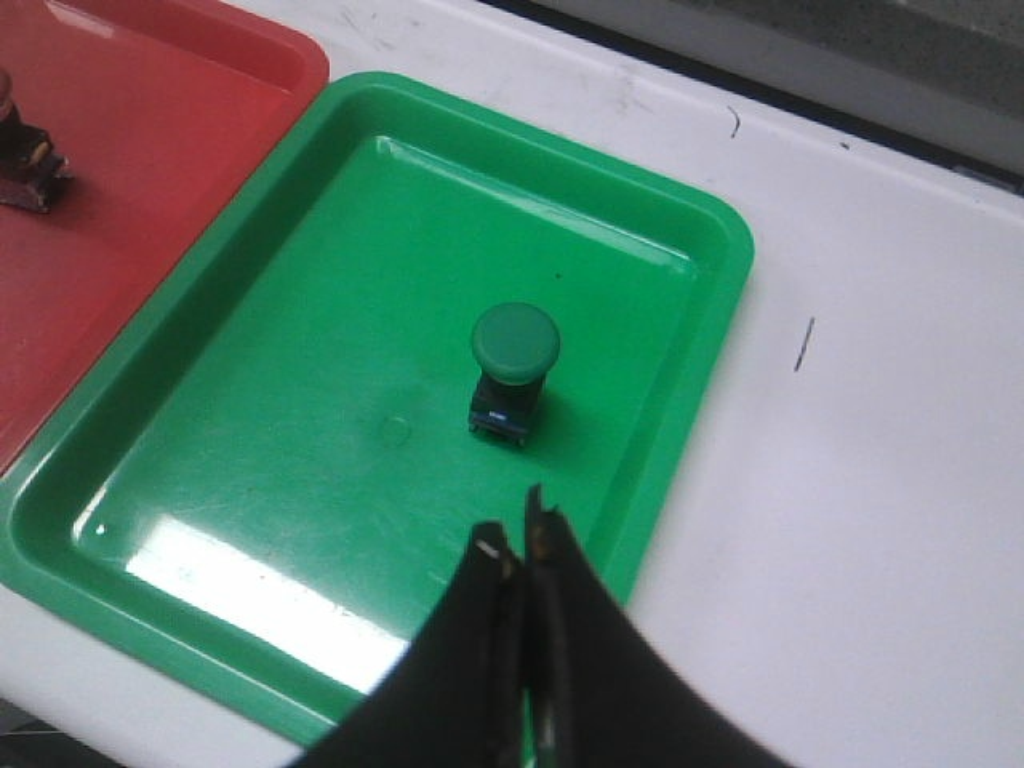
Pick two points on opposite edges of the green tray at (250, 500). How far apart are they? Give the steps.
Actual size ≈ 32.4 cm
Opposite edges: (227, 703), (530, 128)
Size in the image = √((530 - 227)² + (703 - 128)²) = 650 px
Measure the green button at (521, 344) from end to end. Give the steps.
Actual size ≈ 3.6 cm
Opposite edges: (472, 344), (559, 344)
Size in the image = 559 - 472 = 87 px
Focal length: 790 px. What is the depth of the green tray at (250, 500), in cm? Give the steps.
Depth = focal length · actual size / size in the image = 790 · 32.4 / 650 = 39.4 cm
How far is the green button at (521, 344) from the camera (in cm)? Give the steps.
Depth = focal length · actual size / size in the image = 790 · 3.6 / 87 = 32.7 cm
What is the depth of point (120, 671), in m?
0.323
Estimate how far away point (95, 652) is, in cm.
32.6
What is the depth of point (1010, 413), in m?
0.422
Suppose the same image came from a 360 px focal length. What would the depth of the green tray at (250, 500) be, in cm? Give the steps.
Depth = focal length · actual size / size in the image = 360 · 32.4 / 650 = 17.9 cm
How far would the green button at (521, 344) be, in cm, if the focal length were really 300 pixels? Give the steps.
Depth = focal length · actual size / size in the image = 300 · 3.6 / 87 = 12.4 cm
